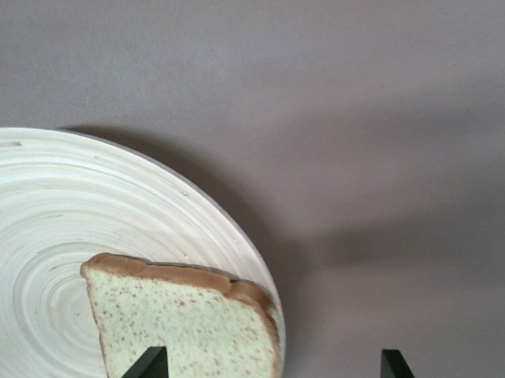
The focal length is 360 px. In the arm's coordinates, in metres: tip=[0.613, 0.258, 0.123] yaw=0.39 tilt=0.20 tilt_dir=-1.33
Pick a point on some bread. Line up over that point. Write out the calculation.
Bread: pixel (215, 324)
Going straight down, the gripper lands at: (290, 253)
Gap right in the picture ≈ -0.049 m
Gap up in the picture ≈ -0.033 m
Picture right, in the arm's axes = (cos(yaw), sin(yaw)) = (cos(0.39), sin(0.39)) = (0.925, 0.380)
Picture up, in the arm's axes = (-sin(yaw), cos(yaw)) = (-0.380, 0.925)
Move = gap right · picture right + gap up · picture up = -0.049 · (0.925, 0.380) + (-0.033) · (-0.380, 0.925) = (-0.033, -0.049) m
Target = tip + move = (0.613, 0.258) + (-0.033, -0.049) = (0.580, 0.209) m
Distance to move = √((-0.033)² + (-0.049)²) = 0.059 m
Already lined up (within 0.02 m)? 0.059 ≥ 0.02, so no
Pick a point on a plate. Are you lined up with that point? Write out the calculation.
Plate: pixel (81, 196)
Going straight down, the gripper lands at: (290, 253)
Gap right in the picture ≈ -0.140 m
Gap up in the picture ≈ 0.052 m
Picture right, in the arm's axes = (cos(yaw), sin(yaw)) = (cos(0.39), sin(0.39)) = (0.925, 0.380)
Picture up, in the arm's axes = (-sin(yaw), cos(yaw)) = (-0.380, 0.925)
Move = gap right · picture right + gap up · picture up = -0.140 · (0.925, 0.380) + 0.052 · (-0.380, 0.925) = (-0.149, -0.005) m
Target = tip + move = (0.613, 0.258) + (-0.149, -0.005) = (0.464, 0.253) m
Distance to move = √((-0.149)² + (-0.005)²) = 0.149 m
Lined up (within 0.02 m)? 0.149 ≥ 0.02, so no
